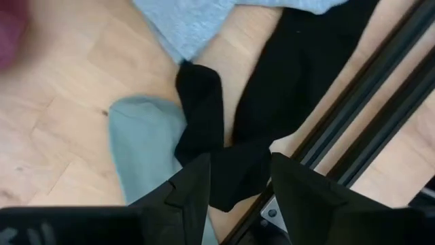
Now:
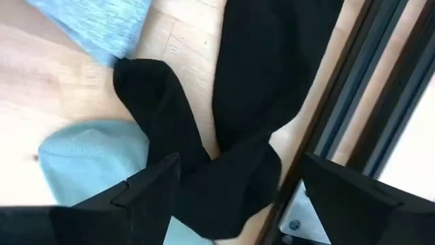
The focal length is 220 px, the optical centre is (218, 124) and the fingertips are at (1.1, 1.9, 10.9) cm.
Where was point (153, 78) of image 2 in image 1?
[205, 81]
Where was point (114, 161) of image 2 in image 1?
[160, 130]
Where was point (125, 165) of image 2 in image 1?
[166, 134]
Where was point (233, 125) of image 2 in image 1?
[248, 127]
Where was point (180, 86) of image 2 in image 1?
[220, 91]
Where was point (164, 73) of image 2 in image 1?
[214, 79]
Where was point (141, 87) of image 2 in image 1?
[194, 83]
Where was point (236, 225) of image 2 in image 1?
[228, 204]
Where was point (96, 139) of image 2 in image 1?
[152, 111]
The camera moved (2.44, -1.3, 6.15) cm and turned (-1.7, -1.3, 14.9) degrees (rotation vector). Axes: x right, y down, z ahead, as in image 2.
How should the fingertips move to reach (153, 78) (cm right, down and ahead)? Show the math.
Match in image 1: (205, 81)
Lens distortion: small
Corrected for the turn = (205, 81) rotated by (1.7, 1.3, -14.9) degrees = (198, 79)
Disparity in x = 198 − 153 = 45 px
Pixels from centre = 198 − 218 = -20 px
Depth = (focal length × move right − pixels from centre × move ahead) / disparity = (220 × 2.44 − (-20) × 6.15) / 45 = (536.8 − (-123)) / 45 = 659.8 / 45 = 14.7 cm
Right of the camera = (x − centre x) × depth / focal length = (153 − 218) × 14.7 / 220 = -4.3 cm
Down from the camera = (y − centre y) × depth / focal length = (78 − 124) × 14.7 / 220 = -3.1 cm
From the fingertips = (right, down, depth) − fingertips = (-4.3, -3.1, 14.7) − (1.1, 1.9, 10.9) = (-5.4, -5.0, 3.8) cm
Between the fingers? no
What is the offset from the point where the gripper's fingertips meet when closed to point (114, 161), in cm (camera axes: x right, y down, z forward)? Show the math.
Match in image 1: (160, 130)
Lens distortion: small
Corrected for the turn = (160, 130) rotated by (1.7, 1.3, -14.9) degrees = (168, 137)
Disparity in x = 168 − 114 = 54 px
Pixels from centre = 168 − 218 = -50 px
Depth = (focal length × move right − pixels from centre × move ahead) / disparity = (220 × 2.44 − (-50) × 6.15) / 54 = (536.8 − (-307.5)) / 54 = 844.3 / 54 = 15.6 cm
Right of the camera = (x − centre x) × depth / focal length = (114 − 218) × 15.6 / 220 = -7.4 cm
Down from the camera = (y − centre y) × depth / focal length = (161 − 124) × 15.6 / 220 = 2.6 cm
From the fingertips = (right, down, depth) − fingertips = (-7.4, 2.6, 15.6) − (1.1, 1.9, 10.9) = (-8.5, 0.7, 4.7) cm
Between the fingers? no
